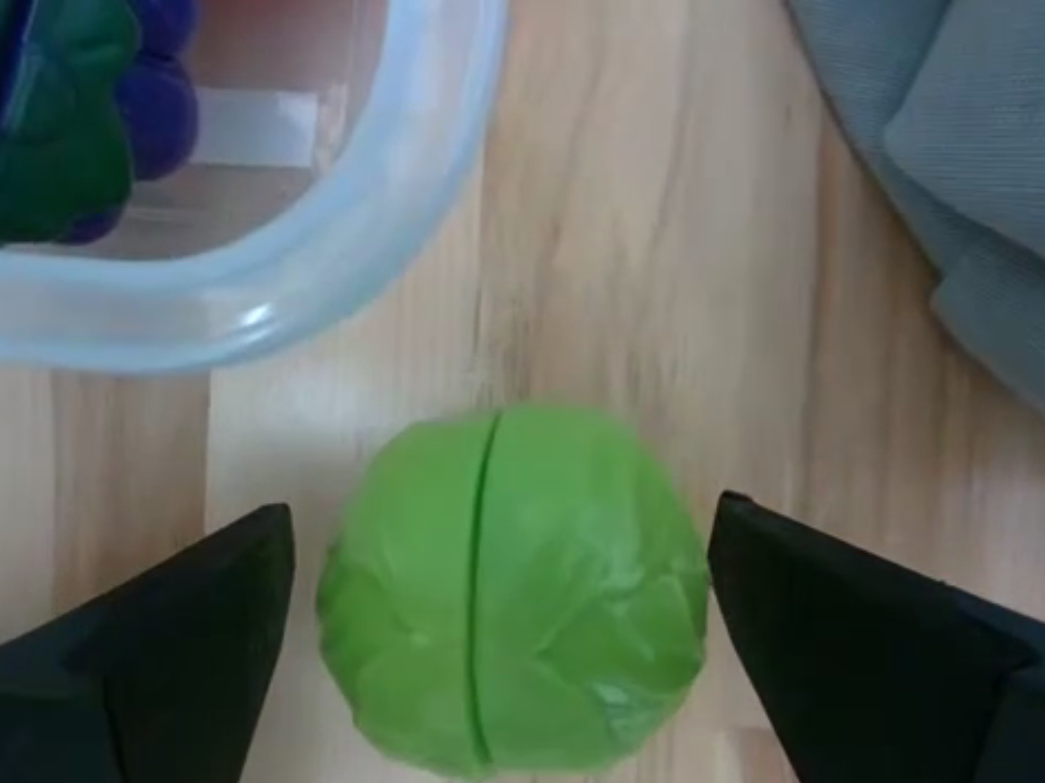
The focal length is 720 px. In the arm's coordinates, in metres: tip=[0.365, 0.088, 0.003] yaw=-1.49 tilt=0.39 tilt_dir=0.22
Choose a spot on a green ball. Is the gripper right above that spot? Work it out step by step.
Green ball: at (515, 584)
Where the gripper would land: (497, 531)
Gap right in the image ≈ 0.001 m
Gap up in the image ≈ -0.002 m
Image right, in the arm's axes = (cos(yaw), sin(yaw)) = (cos(-1.49), sin(-1.49)) = (0.081, -0.997)
Image up, in the arm's axes = (-sin(yaw), cos(yaw)) = (0.997, 0.081)
Move = gap right × image right + gap up × image up = 0.001 × (0.081, -0.997) + (-0.002) × (0.997, 0.081) = (-0.002, -0.001) m
New position = tip + move = (0.365, 0.088) + (-0.002, -0.001) = (0.363, 0.087) m
Distance to move = √((-0.002)² + (-0.001)²) = 0.002 m
Lined up (within 0.02 m)? 0.002 < 0.02, so yes
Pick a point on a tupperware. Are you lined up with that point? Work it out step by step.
Tupperware: at (198, 291)
Where the gripper would land: (497, 531)
Gap right in the image ≈ -0.023 m
Gap up in the image ≈ 0.026 m
Image right, in the arm's axes = (cos(yaw), sin(yaw)) = (cos(-1.49), sin(-1.49)) = (0.081, -0.997)
Image up, in the arm's axes = (-sin(yaw), cos(yaw)) = (0.997, 0.081)
Move = gap right × image right + gap up × image up = -0.023 × (0.081, -0.997) + 0.026 × (0.997, 0.081) = (0.024, 0.025) m
New position = tip + move = (0.365, 0.088) + (0.024, 0.025) = (0.389, 0.113) m
Distance to move = √(0.024² + 0.025²) = 0.035 m
Lined up (within 0.02 m)? 0.035 ≥ 0.02, so no
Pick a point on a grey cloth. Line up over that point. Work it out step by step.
Grey cloth: at (979, 87)
Where the gripper would land: (497, 531)
Gap right in the image ≈ 0.060 m
Gap up in the image ≈ 0.057 m
Image right, in the arm's axes = (cos(yaw), sin(yaw)) = (cos(-1.49), sin(-1.49)) = (0.081, -0.997)
Image up, in the arm's axes = (-sin(yaw), cos(yaw)) = (0.997, 0.081)
Move = gap right × image right + gap up × image up = 0.060 × (0.081, -0.997) + 0.057 × (0.997, 0.081) = (0.062, -0.055) m
New position = tip + move = (0.365, 0.088) + (0.062, -0.055) = (0.427, 0.033) m
Distance to move = √(0.062² + (-0.055)²) = 0.083 m
Lined up before the move (within 0.02 m)? 0.083 ≥ 0.02, so no
